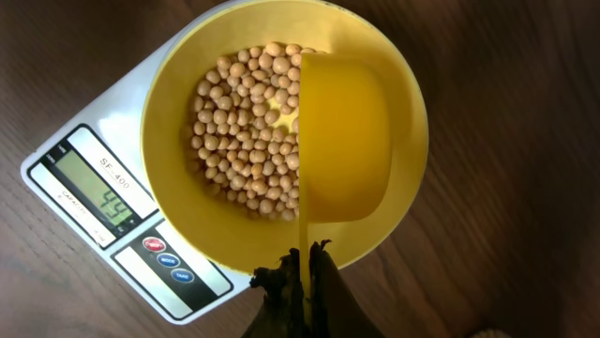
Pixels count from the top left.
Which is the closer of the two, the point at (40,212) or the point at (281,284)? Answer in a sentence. Between the point at (40,212) and the point at (281,284), the one that comes first in depth is the point at (281,284).
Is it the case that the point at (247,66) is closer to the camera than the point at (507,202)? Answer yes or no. Yes.
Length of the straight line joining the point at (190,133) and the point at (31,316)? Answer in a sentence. In the real scene, the point at (190,133) and the point at (31,316) are separated by 21.1 cm, point to point.
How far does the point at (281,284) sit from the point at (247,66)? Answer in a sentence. Measured point to point, the point at (247,66) and the point at (281,284) are 10.7 cm apart.
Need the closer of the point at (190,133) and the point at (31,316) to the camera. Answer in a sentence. Comparing how far the point at (190,133) and the point at (31,316) are from the camera, the nearer is the point at (190,133).
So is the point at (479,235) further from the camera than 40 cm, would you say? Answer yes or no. No.
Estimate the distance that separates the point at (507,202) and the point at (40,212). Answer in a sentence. The real-world distance between the point at (507,202) and the point at (40,212) is approximately 34.1 cm.
